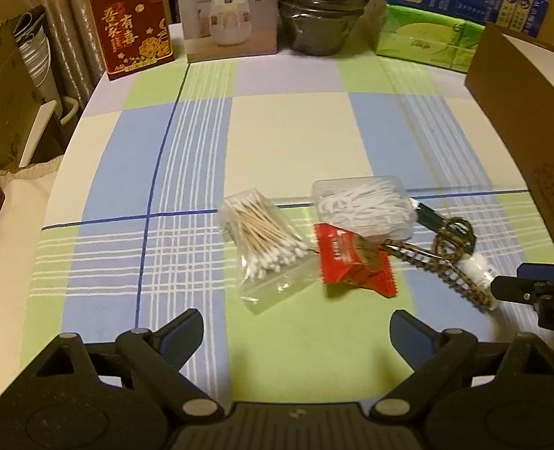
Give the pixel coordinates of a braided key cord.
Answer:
(436, 258)

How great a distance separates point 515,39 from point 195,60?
48.7cm

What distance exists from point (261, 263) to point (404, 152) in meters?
0.207

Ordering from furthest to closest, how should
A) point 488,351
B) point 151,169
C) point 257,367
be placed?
point 151,169 → point 257,367 → point 488,351

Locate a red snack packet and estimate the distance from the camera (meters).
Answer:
[354, 266], 0.221 meters

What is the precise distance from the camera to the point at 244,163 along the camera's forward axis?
1.060 feet

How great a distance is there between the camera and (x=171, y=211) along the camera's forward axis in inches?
11.47

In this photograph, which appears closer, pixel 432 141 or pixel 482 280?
pixel 482 280

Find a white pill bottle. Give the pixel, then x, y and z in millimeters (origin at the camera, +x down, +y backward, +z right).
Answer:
(478,273), at (39, -230, 164)

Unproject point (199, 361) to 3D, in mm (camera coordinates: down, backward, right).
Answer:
(97, -218, -57)

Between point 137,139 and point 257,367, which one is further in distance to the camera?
point 137,139

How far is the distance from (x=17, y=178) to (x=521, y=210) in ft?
3.504

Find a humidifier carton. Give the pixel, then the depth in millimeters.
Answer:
[229, 6], 368 millimeters

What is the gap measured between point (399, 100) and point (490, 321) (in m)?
0.295

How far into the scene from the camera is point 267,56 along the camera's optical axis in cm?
44.3

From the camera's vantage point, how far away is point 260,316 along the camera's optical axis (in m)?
0.238

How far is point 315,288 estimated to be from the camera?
25.0 cm

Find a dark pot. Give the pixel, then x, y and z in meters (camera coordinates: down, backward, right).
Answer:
(326, 6), at (-0.289, -0.362, 0.060)

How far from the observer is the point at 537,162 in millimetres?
290

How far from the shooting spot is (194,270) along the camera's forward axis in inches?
10.22

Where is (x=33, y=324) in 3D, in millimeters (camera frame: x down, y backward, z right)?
(86, -226, -220)

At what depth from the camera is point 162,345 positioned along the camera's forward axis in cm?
10.0

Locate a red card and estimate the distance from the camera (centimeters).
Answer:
(136, 20), 35.2 centimeters
